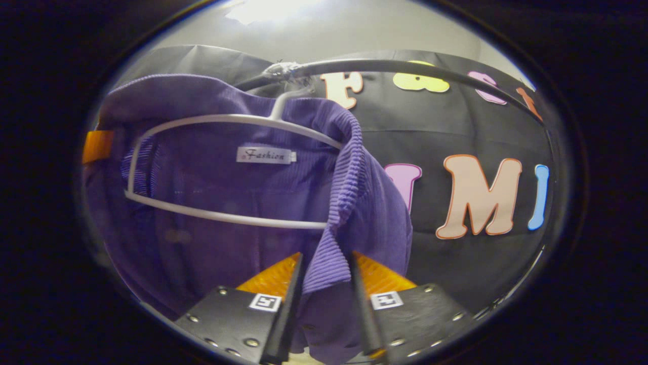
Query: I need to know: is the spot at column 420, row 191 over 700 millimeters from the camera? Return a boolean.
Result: False
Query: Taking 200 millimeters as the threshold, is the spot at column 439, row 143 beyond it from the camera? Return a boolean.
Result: True
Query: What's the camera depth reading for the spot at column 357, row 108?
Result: 560 millimeters.
